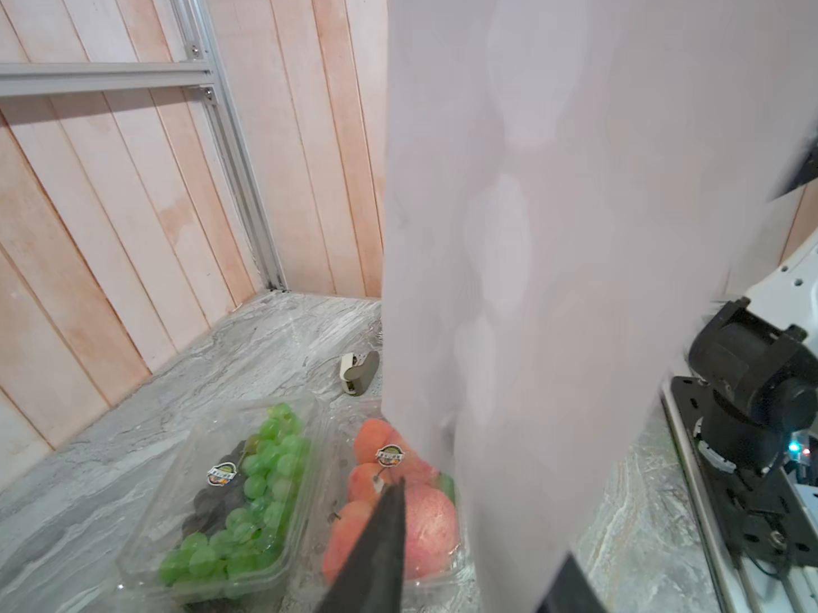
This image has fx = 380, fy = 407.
Along where the gripper points, the separation between its tips and the label at pixel (222, 474) is 15.7 cm.
Centering the tool tip on the label at pixel (222, 474) calls for a sideways translation of 20.1 cm left.
